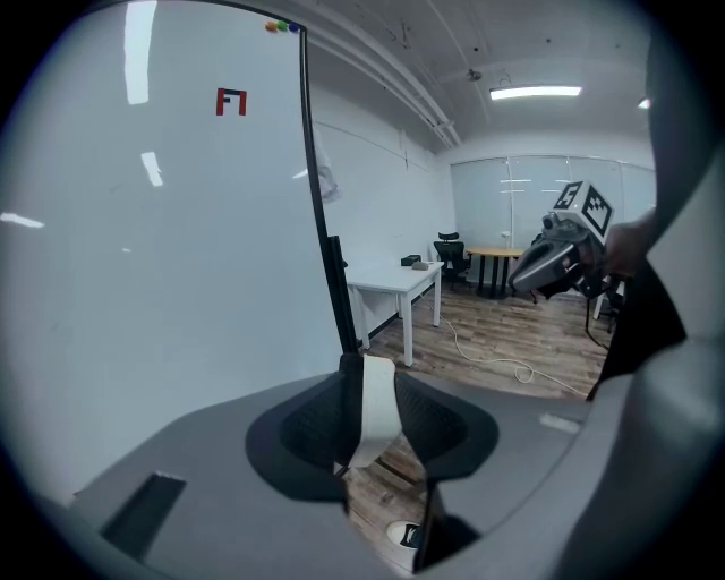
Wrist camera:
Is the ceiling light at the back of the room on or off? On
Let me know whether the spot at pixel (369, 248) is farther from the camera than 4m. No.
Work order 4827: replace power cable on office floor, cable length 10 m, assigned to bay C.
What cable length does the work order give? 10 m
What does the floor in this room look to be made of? Wood planks
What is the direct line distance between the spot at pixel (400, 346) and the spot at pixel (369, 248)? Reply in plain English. I'd say 1.10m.
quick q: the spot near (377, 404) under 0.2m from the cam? Yes.
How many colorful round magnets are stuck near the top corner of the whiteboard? Three
